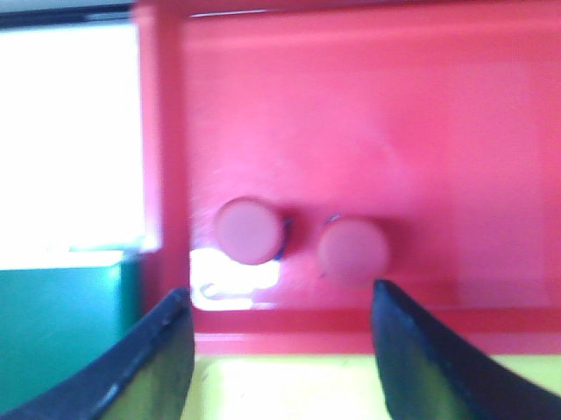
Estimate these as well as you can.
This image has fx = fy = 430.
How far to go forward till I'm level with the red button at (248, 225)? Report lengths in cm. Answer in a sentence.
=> Ignoring sideways offset, the red button at (248, 225) is ahead of the fingertips along the approach axis by 10.7 cm.
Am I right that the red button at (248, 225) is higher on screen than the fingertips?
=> Yes.
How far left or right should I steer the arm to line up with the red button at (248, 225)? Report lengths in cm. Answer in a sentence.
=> Taken left-right from the claw, the red button at (248, 225) is located 1.9 cm to the left.
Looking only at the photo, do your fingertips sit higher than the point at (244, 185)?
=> No.
